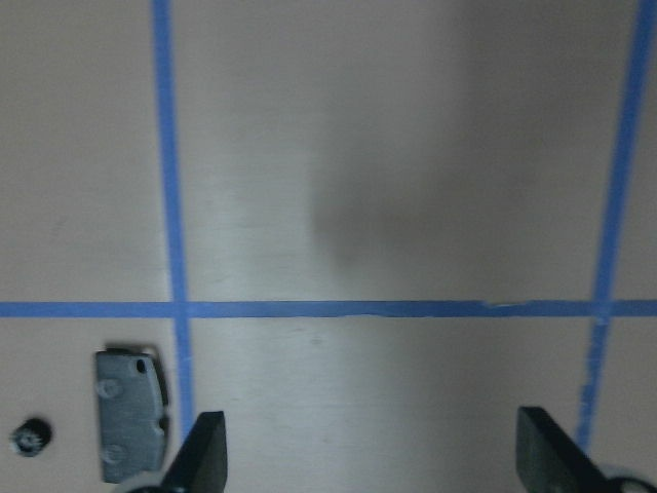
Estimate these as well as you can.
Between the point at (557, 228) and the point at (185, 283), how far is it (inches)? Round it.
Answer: The segment joining the point at (185, 283) and the point at (557, 228) has a length of 8 inches.
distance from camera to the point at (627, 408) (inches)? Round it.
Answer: The point at (627, 408) has a depth from the camera of 11 inches.
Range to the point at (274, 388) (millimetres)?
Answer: From the lens, the point at (274, 388) is about 291 millimetres away.
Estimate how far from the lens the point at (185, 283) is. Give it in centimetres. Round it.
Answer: From the lens, the point at (185, 283) is about 28 centimetres away.
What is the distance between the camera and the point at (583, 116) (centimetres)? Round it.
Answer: Looking through the camera, the point at (583, 116) is about 24 centimetres away.
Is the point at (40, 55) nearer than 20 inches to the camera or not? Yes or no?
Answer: yes
